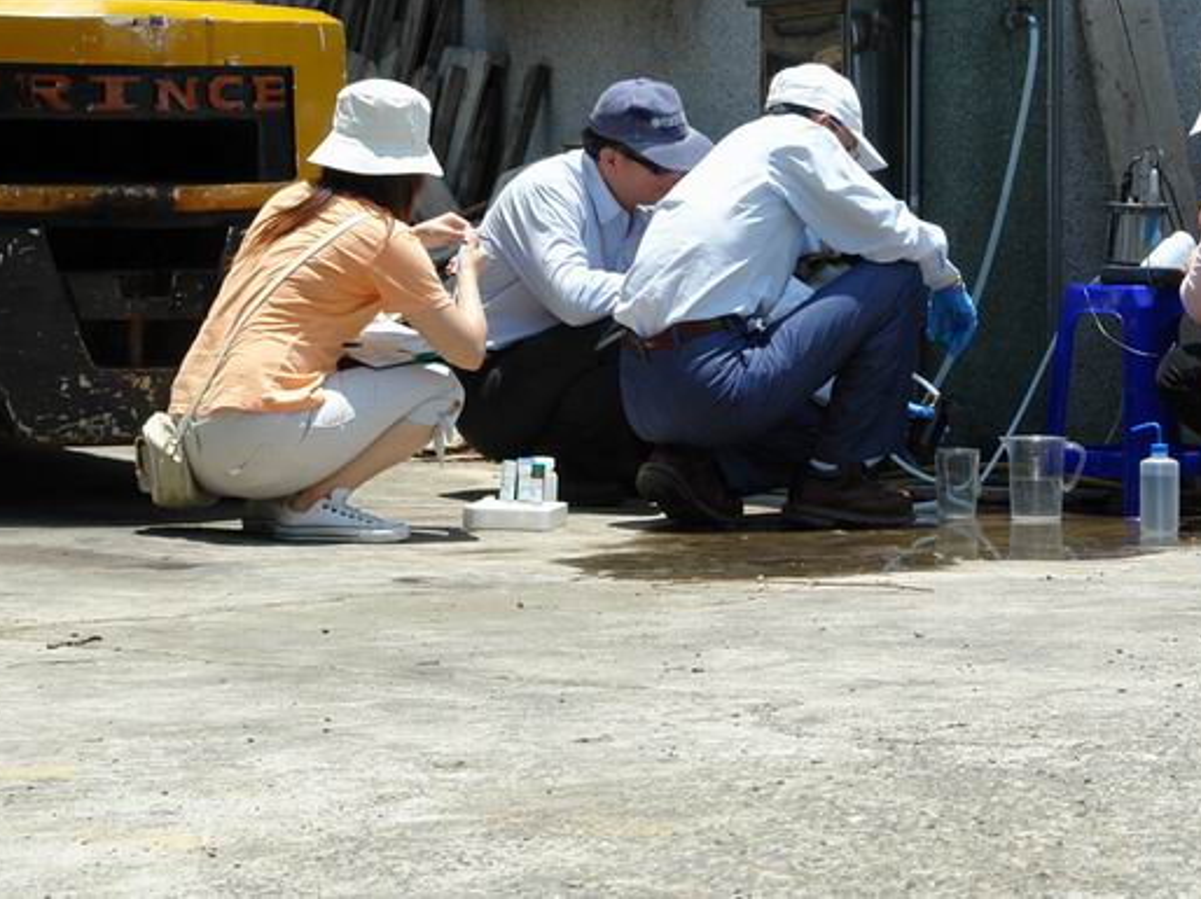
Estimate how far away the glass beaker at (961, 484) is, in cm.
973.4
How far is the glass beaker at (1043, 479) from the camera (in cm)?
921.1
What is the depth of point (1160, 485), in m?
9.250
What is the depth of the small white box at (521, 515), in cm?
968.0
